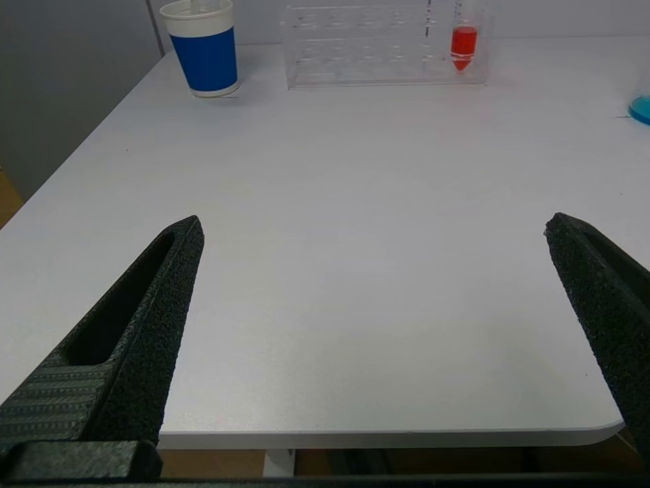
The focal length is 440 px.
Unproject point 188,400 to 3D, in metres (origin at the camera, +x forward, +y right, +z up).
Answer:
(0.238, -0.073, -0.084)

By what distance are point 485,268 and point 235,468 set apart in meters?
0.20

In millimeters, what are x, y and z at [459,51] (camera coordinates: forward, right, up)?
(504, 159, 226)

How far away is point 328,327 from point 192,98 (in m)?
0.39

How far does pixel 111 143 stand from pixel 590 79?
1.835 ft

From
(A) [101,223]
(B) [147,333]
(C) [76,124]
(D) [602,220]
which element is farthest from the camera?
(C) [76,124]

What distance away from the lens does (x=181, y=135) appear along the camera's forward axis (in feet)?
1.53

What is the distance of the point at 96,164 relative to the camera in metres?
0.43

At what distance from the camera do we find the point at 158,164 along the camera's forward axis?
0.42 metres

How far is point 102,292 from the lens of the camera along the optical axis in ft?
0.98

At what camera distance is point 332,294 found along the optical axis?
11.25 inches

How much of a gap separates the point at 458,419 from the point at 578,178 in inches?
9.97

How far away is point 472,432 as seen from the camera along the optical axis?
0.704 ft

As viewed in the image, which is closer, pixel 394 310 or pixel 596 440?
pixel 596 440

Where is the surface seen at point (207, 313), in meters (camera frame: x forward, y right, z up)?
(0.281, -0.074, -0.044)

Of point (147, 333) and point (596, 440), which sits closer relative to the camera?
point (147, 333)

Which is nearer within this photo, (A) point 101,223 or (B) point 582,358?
(B) point 582,358

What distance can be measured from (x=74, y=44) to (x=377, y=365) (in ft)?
2.71

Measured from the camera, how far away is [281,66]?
60.9 centimetres

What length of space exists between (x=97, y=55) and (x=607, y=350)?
2.999ft

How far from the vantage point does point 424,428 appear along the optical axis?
21.6 centimetres

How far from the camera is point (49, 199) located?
389mm

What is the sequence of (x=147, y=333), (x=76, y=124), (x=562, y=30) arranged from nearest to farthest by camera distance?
(x=147, y=333), (x=562, y=30), (x=76, y=124)
